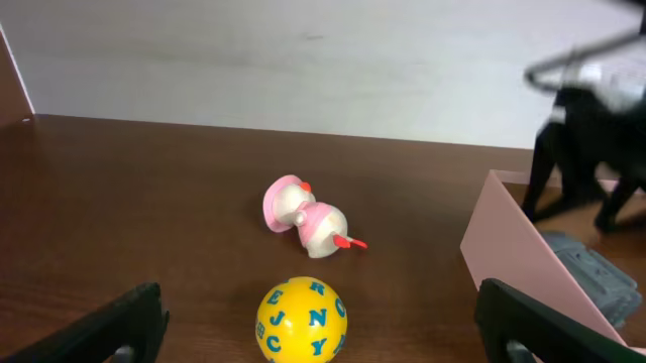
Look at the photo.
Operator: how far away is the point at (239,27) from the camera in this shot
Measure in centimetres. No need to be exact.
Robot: Somewhere near 53 cm.
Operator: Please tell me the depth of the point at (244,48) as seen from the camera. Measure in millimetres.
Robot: I'd estimate 548 mm.
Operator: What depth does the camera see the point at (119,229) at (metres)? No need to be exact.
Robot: The depth is 0.36 m.
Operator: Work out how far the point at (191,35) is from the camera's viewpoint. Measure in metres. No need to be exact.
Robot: I'd say 0.54 m.
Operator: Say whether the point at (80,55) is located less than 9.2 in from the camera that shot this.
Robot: no
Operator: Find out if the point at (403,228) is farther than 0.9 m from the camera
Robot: no
